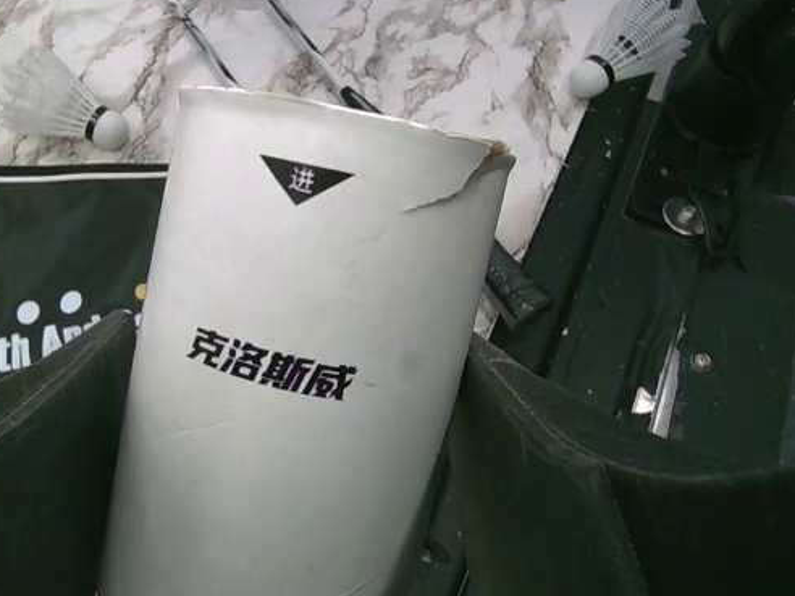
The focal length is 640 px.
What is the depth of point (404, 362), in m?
0.097
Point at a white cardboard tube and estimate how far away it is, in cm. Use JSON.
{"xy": [299, 346], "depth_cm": 9.2}
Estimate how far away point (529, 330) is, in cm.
37.3
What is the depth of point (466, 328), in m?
0.107
